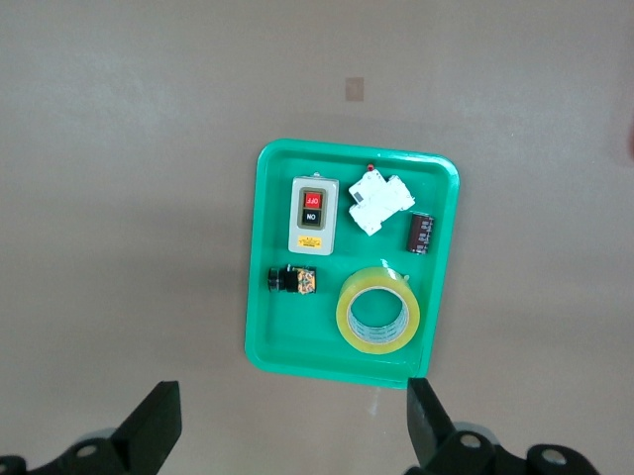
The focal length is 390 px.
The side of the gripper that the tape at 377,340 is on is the right.
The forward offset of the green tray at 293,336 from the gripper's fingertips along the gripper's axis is 41cm.
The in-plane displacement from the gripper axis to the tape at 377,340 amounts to 9cm to the right and 11cm down.
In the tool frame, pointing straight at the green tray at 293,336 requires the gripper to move down.
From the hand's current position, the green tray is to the left.
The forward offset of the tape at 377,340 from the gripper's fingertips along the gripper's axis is 36cm.
